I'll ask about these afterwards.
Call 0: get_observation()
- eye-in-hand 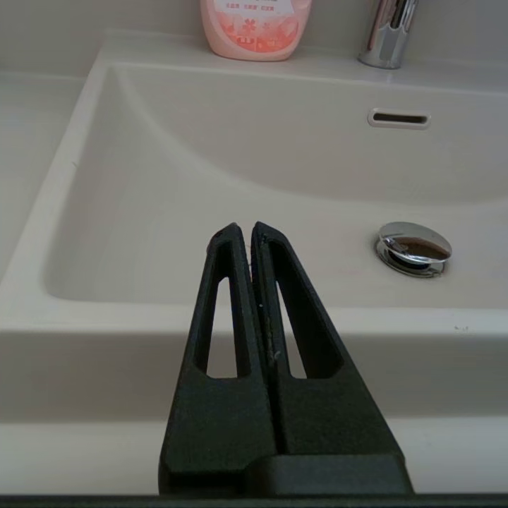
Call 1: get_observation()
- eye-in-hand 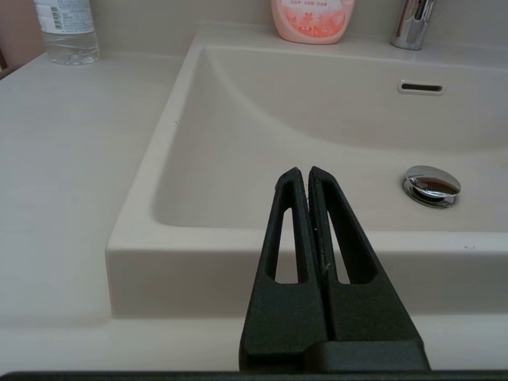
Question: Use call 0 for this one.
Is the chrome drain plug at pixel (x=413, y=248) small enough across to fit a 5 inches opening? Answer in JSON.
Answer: {"estimate": true}

